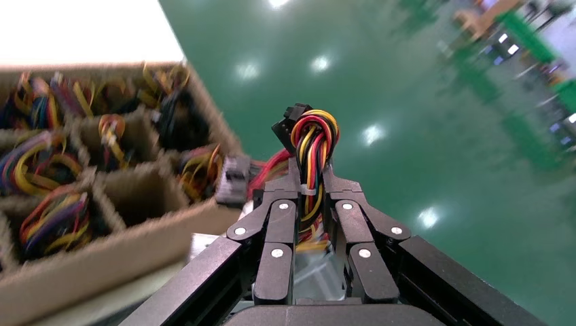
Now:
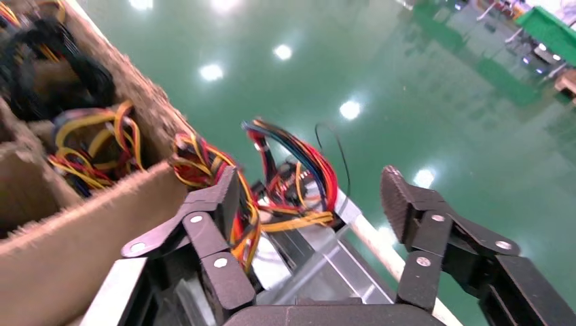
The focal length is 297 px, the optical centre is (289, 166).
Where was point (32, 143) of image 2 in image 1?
[167, 166]
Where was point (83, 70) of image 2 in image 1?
[194, 118]
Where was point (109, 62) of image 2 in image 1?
[210, 116]
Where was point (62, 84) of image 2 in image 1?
[181, 126]
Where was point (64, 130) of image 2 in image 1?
[188, 163]
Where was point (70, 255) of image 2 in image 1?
[178, 233]
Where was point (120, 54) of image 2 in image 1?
[218, 112]
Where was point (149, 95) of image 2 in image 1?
[231, 144]
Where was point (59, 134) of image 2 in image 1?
[185, 166]
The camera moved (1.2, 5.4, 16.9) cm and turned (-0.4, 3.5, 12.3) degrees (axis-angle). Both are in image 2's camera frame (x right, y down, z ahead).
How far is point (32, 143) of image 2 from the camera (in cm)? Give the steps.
Match in image 1: (167, 166)
Lens distortion: small
With the camera's turn undone = (167, 166) rotated by (0.4, -3.5, -12.3) degrees = (148, 193)
Disparity in x = 148 - 32 = 116 px
Pixels from centre = 148 - 289 = -141 px
Depth = (focal length * move right - pixels from centre * move ahead) / disparity = (297 * 1.2 - (-141) * 16.9) / 116 = (356.4 - (-2382.9)) / 116 = 2739.3 / 116 = 23.6 cm
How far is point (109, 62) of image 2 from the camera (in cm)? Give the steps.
Match in image 1: (210, 116)
Lens distortion: small
With the camera's turn undone = (210, 116) rotated by (0.4, -3.5, -12.3) degrees = (181, 133)
Disparity in x = 181 - 109 = 72 px
Pixels from centre = 181 - 289 = -108 px
Depth = (focal length * move right - pixels from centre * move ahead) / disparity = (297 * 1.2 - (-108) * 16.9) / 72 = (356.4 - (-1825.2)) / 72 = 2181.6 / 72 = 30.3 cm
